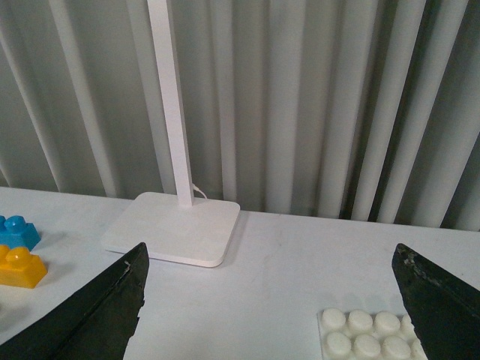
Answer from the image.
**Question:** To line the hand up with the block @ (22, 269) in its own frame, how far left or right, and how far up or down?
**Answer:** 30.3 cm to the left, 23.1 cm down

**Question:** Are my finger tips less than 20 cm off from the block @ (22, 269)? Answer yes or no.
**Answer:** no

